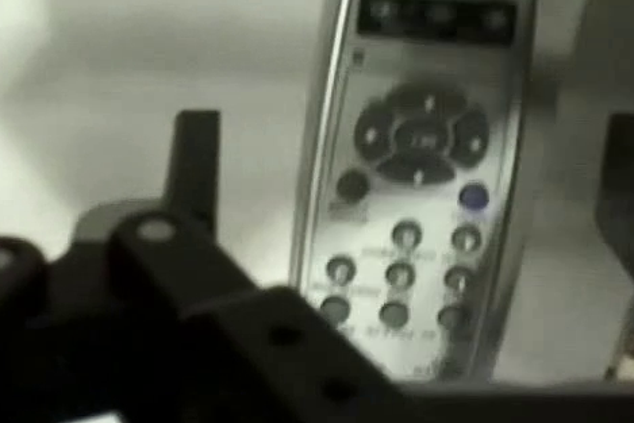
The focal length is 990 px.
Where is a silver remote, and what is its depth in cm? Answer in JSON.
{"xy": [435, 61], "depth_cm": 22.8}
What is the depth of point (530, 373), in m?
0.242
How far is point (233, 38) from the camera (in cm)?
23.8
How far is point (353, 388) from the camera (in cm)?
8.8
